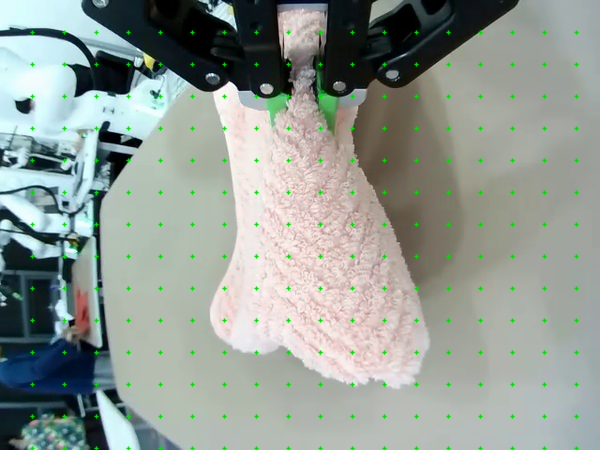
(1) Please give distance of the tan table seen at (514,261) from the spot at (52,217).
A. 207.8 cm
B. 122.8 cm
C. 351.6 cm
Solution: A
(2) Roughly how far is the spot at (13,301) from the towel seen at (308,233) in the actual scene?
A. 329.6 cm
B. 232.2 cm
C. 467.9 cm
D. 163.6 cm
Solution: C
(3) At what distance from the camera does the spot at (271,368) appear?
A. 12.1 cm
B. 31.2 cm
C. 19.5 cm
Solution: B
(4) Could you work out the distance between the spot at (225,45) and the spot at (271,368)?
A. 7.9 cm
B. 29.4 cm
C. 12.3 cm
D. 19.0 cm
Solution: B
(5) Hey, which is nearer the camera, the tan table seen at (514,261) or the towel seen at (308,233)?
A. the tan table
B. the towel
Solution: B
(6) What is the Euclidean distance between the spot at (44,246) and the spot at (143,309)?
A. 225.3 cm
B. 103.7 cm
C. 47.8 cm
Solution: A
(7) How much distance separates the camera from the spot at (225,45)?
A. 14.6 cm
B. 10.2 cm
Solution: B
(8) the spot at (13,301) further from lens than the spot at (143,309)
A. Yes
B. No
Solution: A
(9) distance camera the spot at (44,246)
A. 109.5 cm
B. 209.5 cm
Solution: B
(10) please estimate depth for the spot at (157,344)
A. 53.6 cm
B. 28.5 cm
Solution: A
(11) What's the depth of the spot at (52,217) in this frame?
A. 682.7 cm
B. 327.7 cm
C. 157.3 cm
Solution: C
